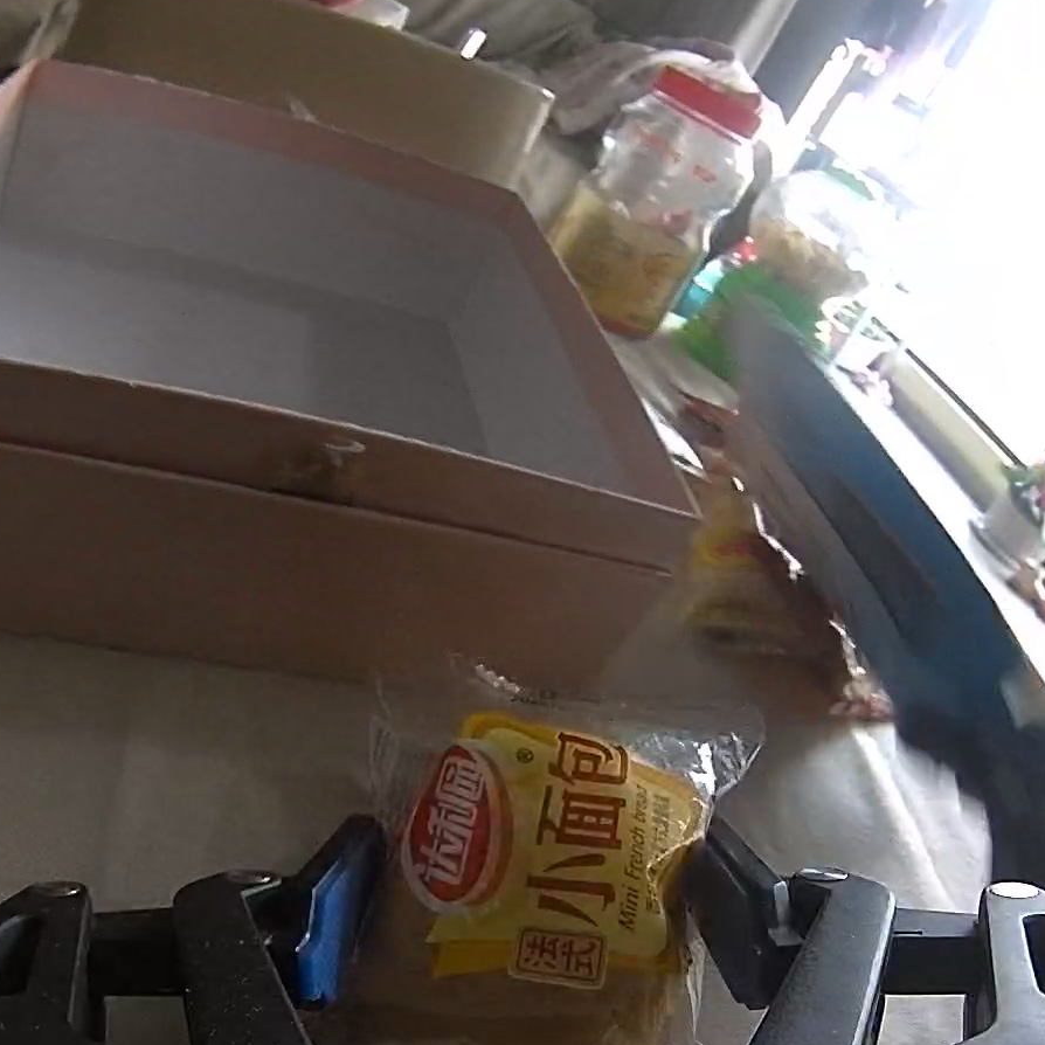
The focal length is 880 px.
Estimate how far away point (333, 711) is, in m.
0.19
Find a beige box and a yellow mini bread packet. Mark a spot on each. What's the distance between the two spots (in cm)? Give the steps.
Beige box: pixel (21, 382), depth: about 12.6 cm
Yellow mini bread packet: pixel (540, 842), depth: about 12.2 cm
Difference across the image: about 11.3 cm
Depth difference = 12.6 - 12.2 = 0.4 cm
Straight-line distance = sqrt(difference across the image^2 + depth difference^2) = sqrt(11.3^2 + 0.4^2) = 11.3 cm
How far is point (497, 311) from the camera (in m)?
0.31
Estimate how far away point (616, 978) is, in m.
0.12
